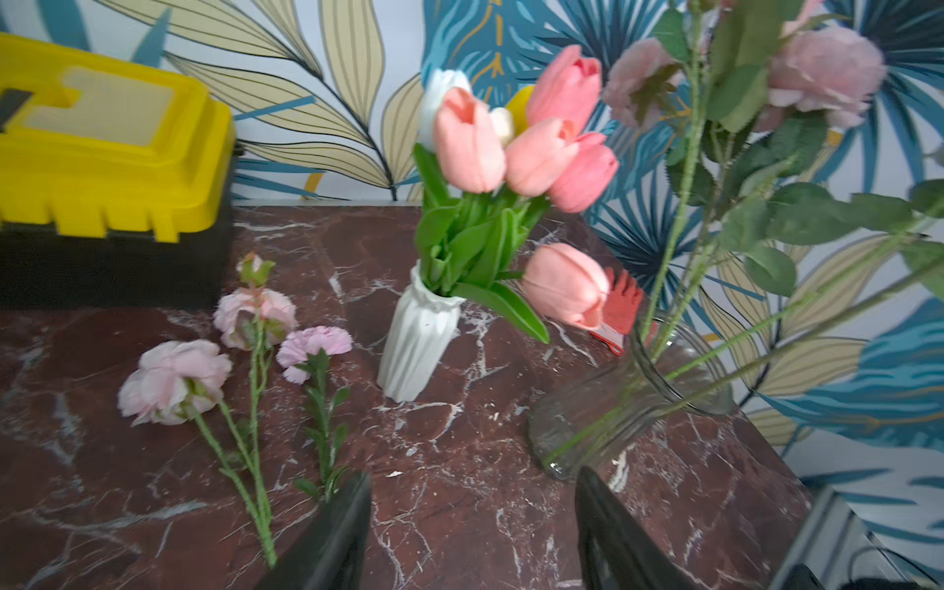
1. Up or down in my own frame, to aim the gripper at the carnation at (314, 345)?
down
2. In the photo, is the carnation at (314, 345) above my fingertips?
yes
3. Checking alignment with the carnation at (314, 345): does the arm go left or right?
left
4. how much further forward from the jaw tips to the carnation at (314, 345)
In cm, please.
22.5 centimetres
